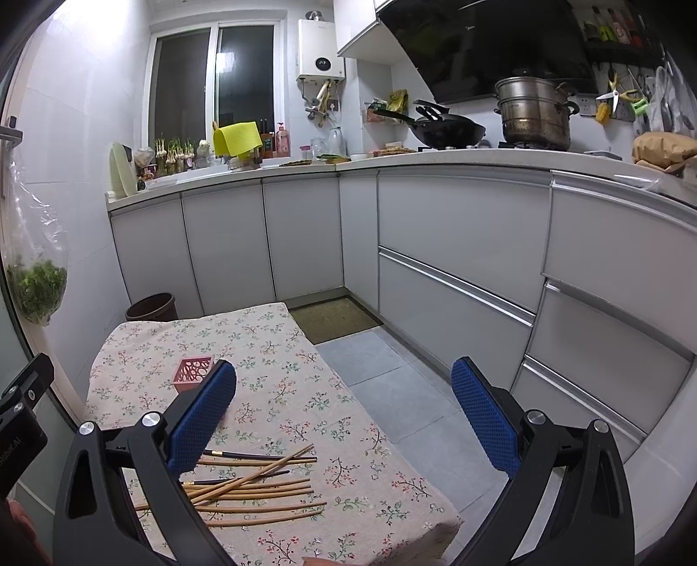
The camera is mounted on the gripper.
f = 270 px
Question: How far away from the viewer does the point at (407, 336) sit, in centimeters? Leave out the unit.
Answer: 104.6

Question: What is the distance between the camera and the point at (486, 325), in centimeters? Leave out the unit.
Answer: 66.5

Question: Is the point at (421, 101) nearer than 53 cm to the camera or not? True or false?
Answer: False.

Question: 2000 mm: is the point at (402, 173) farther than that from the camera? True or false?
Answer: False.

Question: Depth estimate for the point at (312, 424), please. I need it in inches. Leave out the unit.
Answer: 16.5

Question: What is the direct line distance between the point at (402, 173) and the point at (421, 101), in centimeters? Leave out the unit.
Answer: 39.8

